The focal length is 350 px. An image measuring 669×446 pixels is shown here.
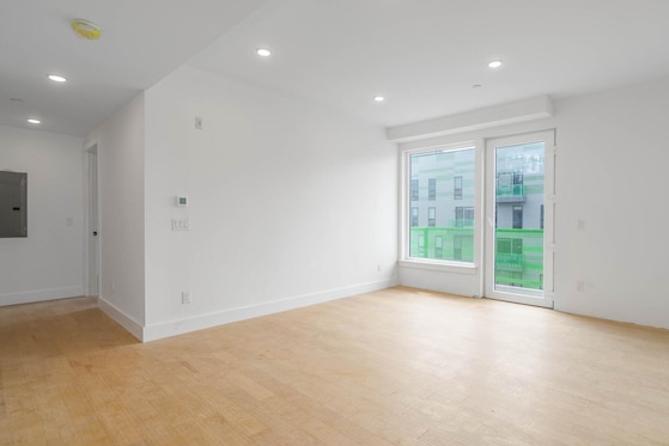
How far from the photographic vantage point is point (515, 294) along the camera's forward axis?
5.08 m

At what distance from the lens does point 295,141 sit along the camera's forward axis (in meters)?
4.81

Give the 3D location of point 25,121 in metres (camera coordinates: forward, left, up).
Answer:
(4.97, 4.13, 1.37)

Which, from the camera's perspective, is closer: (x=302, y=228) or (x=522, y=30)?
(x=522, y=30)

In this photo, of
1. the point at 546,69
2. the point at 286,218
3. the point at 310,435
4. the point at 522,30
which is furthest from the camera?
the point at 286,218

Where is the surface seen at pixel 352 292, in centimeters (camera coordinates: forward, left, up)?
(556, -30, -109)

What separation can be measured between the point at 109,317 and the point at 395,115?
479cm

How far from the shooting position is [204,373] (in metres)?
2.88

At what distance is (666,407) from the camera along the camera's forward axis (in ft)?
7.31

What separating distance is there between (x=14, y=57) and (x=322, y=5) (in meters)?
2.52

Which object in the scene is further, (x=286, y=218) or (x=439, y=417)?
(x=286, y=218)

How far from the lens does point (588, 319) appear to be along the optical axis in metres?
4.20

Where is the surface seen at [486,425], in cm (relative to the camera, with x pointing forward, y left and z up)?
(209, -92, -122)

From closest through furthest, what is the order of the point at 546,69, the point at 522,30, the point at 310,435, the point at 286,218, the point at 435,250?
1. the point at 310,435
2. the point at 522,30
3. the point at 546,69
4. the point at 286,218
5. the point at 435,250

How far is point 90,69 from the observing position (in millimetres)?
3158

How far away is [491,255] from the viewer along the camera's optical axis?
5.31m

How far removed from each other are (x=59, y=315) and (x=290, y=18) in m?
4.62

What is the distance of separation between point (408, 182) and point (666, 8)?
423 cm

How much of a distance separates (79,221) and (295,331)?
4278mm

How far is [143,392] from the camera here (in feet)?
8.50

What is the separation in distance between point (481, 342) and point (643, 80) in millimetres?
3559

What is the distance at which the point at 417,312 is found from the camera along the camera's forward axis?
456 centimetres

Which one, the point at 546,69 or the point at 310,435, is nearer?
the point at 310,435
